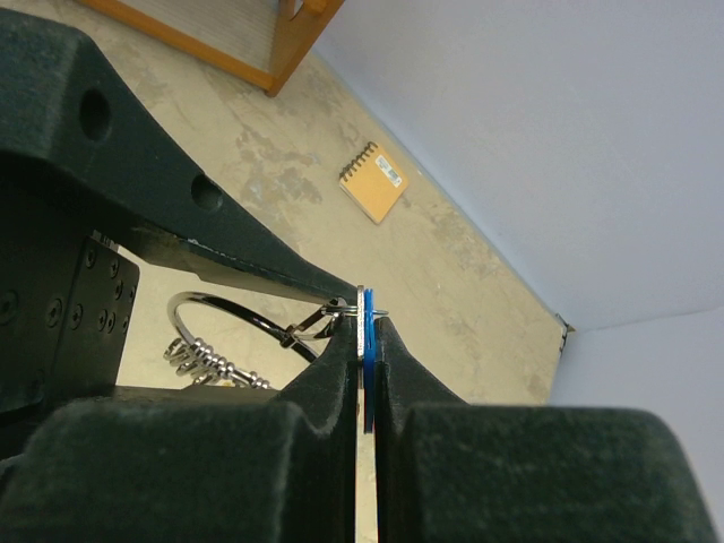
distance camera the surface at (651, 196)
~0.613m
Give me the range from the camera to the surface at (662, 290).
~0.713m
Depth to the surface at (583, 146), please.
~0.606m
